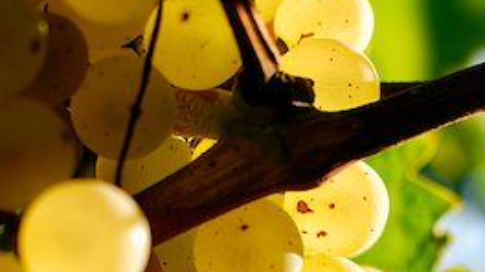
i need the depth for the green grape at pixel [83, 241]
The depth of the green grape at pixel [83, 241] is 22.9 centimetres.
